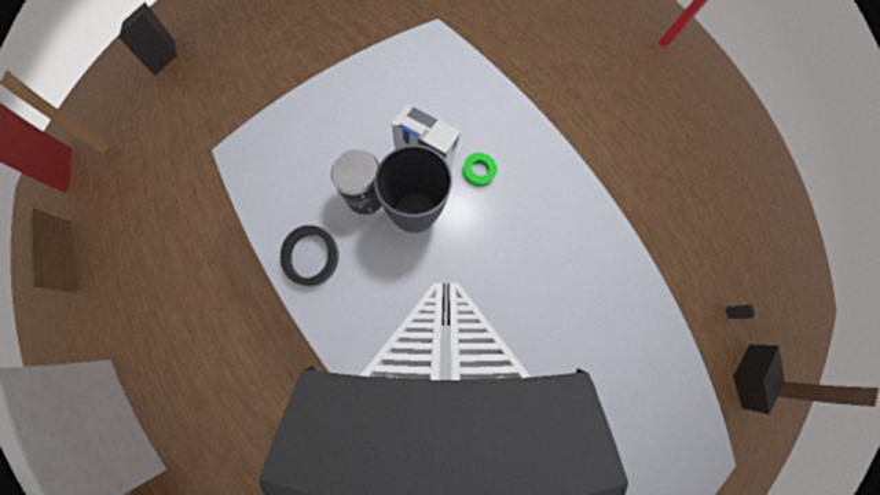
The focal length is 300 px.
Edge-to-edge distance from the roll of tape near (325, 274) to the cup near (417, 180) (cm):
10.5 cm
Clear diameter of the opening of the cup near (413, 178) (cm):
9.4 cm
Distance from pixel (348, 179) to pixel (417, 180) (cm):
11.7 cm
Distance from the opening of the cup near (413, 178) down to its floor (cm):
14.4 cm
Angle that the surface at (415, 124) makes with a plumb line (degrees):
90°
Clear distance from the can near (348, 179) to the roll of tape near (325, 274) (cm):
5.7 cm
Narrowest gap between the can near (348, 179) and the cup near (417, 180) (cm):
0.8 cm
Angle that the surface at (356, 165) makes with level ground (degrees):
0°
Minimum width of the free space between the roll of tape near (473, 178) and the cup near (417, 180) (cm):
7.2 cm
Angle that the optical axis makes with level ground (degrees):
79°
